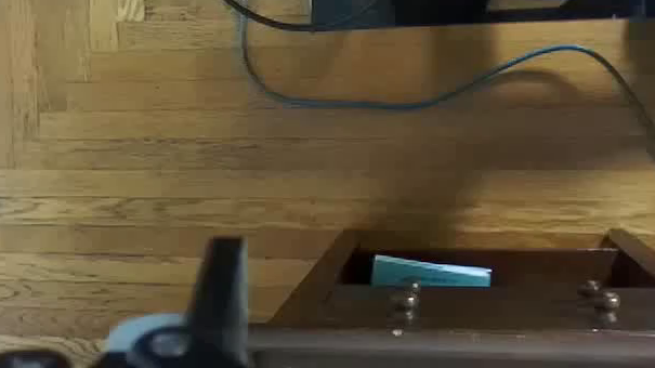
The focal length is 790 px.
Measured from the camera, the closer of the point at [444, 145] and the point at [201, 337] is the point at [201, 337].
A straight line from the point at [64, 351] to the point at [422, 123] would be 0.8 m long.
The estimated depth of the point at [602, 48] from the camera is 1.3 m.
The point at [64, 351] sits 1.5 m from the camera.
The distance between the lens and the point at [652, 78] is 1.3 m.
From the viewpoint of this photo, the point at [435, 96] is 1.3 m away.
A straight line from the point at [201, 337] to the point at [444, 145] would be 1.2 m long.
